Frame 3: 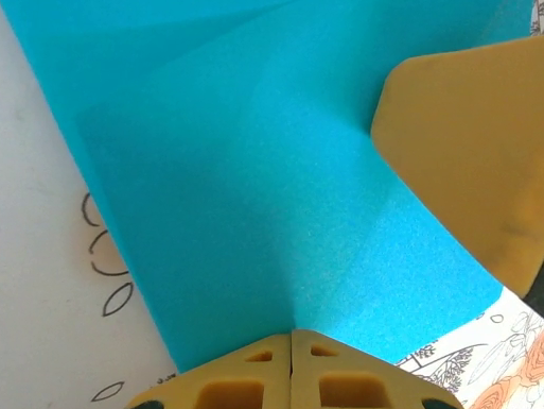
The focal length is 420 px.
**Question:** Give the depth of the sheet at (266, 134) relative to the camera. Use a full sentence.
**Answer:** From the viewpoint of this photo, the sheet at (266, 134) is 3 in away.

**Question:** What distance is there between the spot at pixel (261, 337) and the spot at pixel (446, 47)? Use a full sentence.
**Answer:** The distance of the spot at pixel (261, 337) from the spot at pixel (446, 47) is about 3 in.

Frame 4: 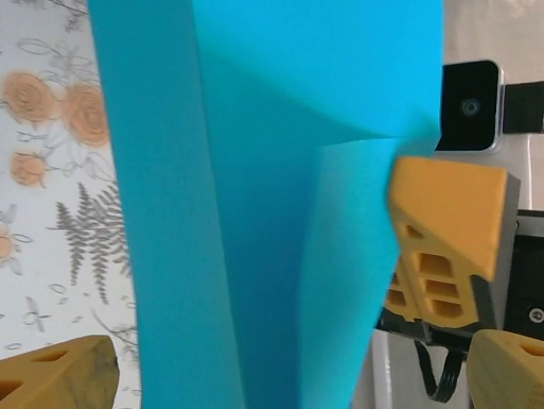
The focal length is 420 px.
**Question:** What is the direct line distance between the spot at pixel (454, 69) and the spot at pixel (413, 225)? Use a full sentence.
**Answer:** The estimated distance from the spot at pixel (413, 225) to the spot at pixel (454, 69) is 4 in.

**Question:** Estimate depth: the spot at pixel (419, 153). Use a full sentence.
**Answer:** The camera sees the spot at pixel (419, 153) at a depth of 5 in.

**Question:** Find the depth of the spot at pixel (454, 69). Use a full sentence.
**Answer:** Looking through the camera, the spot at pixel (454, 69) is about 8 in away.

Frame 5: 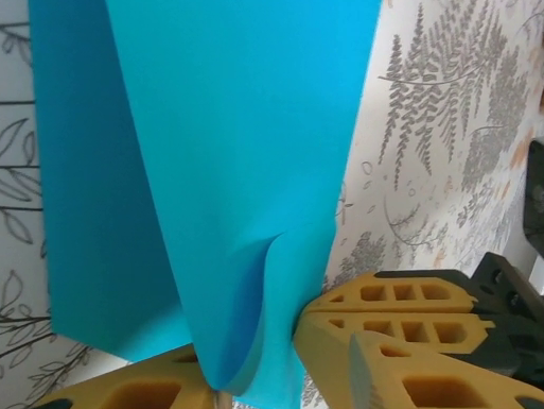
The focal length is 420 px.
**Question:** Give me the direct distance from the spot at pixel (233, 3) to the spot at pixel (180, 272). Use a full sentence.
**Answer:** A string stretched from the spot at pixel (233, 3) to the spot at pixel (180, 272) would measure 2 in.

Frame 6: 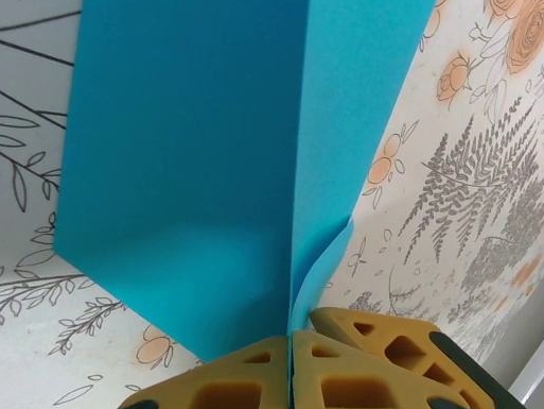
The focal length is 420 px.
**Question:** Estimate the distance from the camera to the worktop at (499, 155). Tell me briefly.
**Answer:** The worktop at (499, 155) sits 9 in from the camera.

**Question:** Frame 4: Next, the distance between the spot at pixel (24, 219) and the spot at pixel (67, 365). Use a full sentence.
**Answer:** The straight-line distance between the spot at pixel (24, 219) and the spot at pixel (67, 365) is 7 in.

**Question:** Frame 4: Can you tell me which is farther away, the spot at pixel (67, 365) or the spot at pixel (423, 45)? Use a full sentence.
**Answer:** In terms of distance to the camera, between the spot at pixel (67, 365) and the spot at pixel (423, 45) the larger belongs to the spot at pixel (423, 45).

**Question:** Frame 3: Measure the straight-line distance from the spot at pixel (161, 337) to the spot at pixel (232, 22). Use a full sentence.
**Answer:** The spot at pixel (161, 337) and the spot at pixel (232, 22) are 2 in apart.

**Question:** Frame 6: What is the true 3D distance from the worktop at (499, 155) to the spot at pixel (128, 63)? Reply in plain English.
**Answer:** Straight-line distance, the worktop at (499, 155) to the spot at pixel (128, 63): 8 in.

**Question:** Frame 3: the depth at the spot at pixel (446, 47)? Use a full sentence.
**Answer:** Relative to the camera, the spot at pixel (446, 47) sits at a depth of 3 in.

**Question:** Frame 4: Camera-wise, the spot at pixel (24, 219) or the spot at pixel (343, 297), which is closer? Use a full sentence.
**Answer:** Looking at the spot at pixel (24, 219) and the spot at pixel (343, 297), what sits nearer the lens is the spot at pixel (343, 297).

